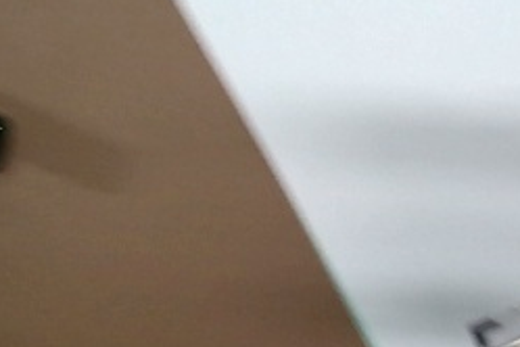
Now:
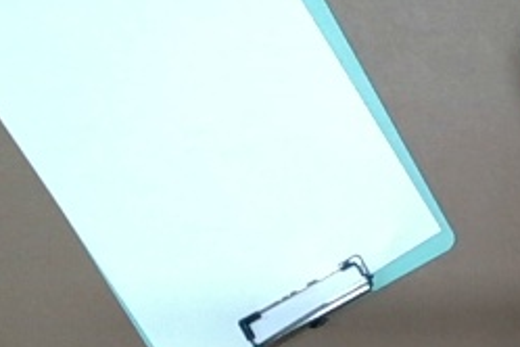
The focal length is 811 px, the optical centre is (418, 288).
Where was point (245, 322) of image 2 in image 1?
[478, 329]
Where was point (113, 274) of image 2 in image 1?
[337, 261]
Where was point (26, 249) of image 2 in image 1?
[243, 225]
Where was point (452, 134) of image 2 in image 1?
out of view
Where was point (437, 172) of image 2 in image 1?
out of view
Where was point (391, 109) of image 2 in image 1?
out of view
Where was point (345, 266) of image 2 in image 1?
out of view
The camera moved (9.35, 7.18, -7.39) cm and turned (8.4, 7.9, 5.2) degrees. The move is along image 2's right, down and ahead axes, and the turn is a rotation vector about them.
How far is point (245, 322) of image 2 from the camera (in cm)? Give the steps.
In image 1: (478, 329)
Lens distortion: small
Without the rotation = (478, 329) rotated by (-8.4, -7.9, -5.2) degrees = (375, 449)
Parallax in x = 375 − 245 = 130 px
Pixels from centre = 375 − 418 = -43 px
Depth = (focal length × move right − pixels from centre × move ahead) / parallax = (811 × 9.35 − (-43) × (-7.39)) / 130 = (7582.85 − 317.77) / 130 = 7265.08 / 130 = 55.9 cm
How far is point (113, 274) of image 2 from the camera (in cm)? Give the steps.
In image 1: (337, 261)
Lens distortion: small
Without the rotation = (337, 261) rotated by (-8.4, -7.9, -5.2) degrees = (224, 394)
Parallax in y = 394 − 274 = 120 px
Pixels from centre = 394 − 288 = 106 px
Depth = (focal length × move down − pixels from centre × move ahead) / parallax = (811 × 7.18 − 106 × (-7.39)) / 120 = (5822.98 − (-783.34)) / 120 = 6606.32 / 120 = 55.1 cm
